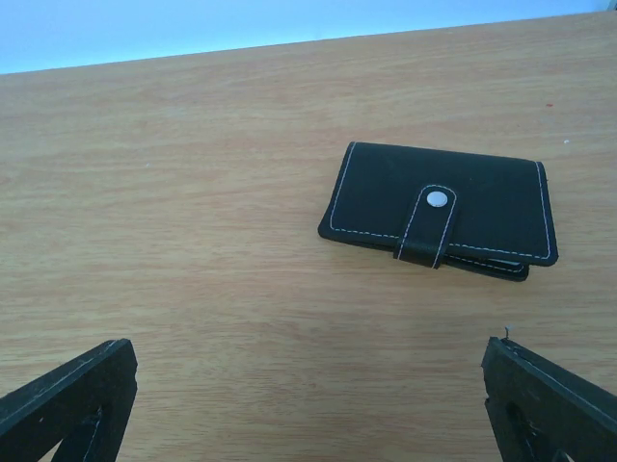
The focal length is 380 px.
Q1. Would you say the strap located at (432, 231) is left or right of the gripper?
A1. Right

Q2. How far forward, along the gripper's axis, is the strap located at (432, 231) from the tips of the jaws? Roughly is fine.
A2. About 88 mm

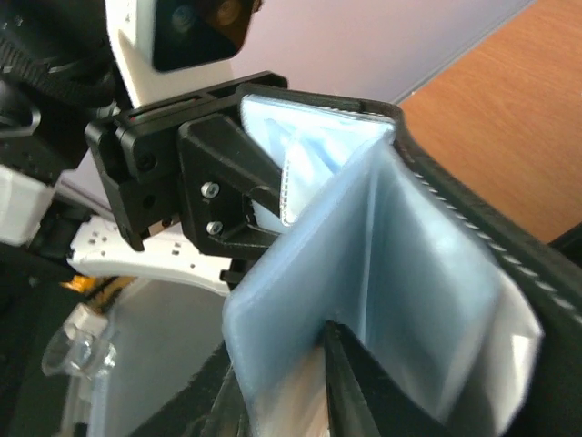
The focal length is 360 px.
Q3. Would you say the grey-blue pocket page located at (364, 264) is left or right of the gripper?
A3. Right

Q4. How far forward, along the gripper's axis, is the grey-blue pocket page located at (364, 264) from the tips of the jaws? Roughly is fine.
A4. About 19 mm

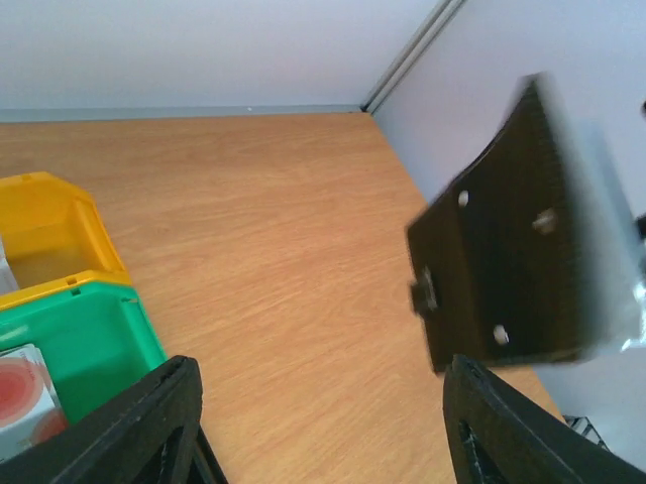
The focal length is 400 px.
Q5. Would you say the green plastic bin located at (102, 344) is left or right of the gripper?
A5. Left

Q6. How far forward, along the gripper's axis, is the green plastic bin located at (102, 344) from the tips of the jaws? Roughly is fine.
A6. About 229 mm

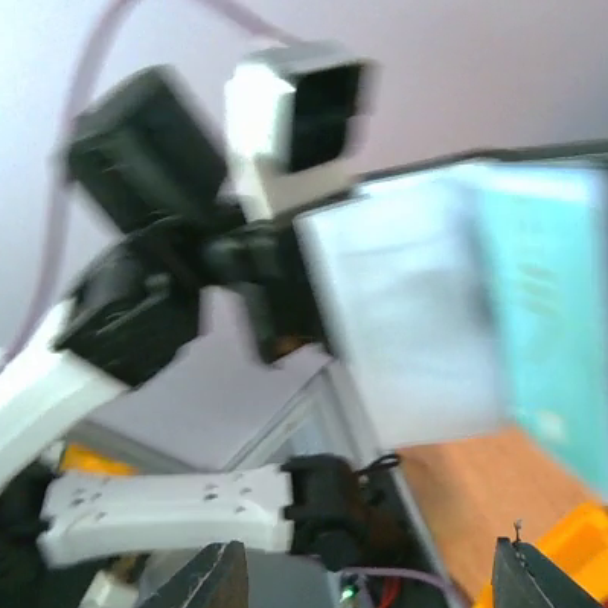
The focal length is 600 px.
Q7. Would you say the teal card located at (563, 336) is left or right of the gripper?
A7. Right

Q8. How far forward, along the gripper's axis, is the teal card located at (563, 336) from the tips of the jaws? Roughly is fine.
A8. About 88 mm

